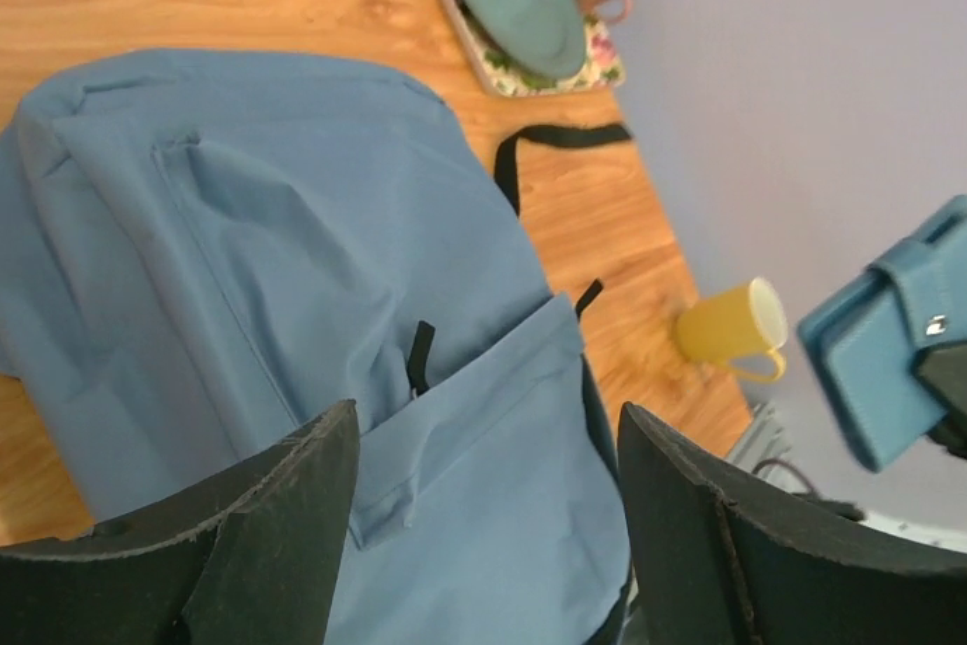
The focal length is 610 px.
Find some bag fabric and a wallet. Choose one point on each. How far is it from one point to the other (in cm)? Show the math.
Bag fabric: at (244, 244), depth ≈ 23.9 cm
Wallet: at (934, 295), depth ≈ 25.0 cm
Difference across the image ≈ 28.3 cm
Depth difference = 25.0 − 23.9 = 1.1 cm
Total distance = √(difference across the image² + depth difference²) = √(28.3² + 1.1²) = 28.3 cm
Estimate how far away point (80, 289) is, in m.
0.233
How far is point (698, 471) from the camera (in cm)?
9.8
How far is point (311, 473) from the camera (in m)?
0.107
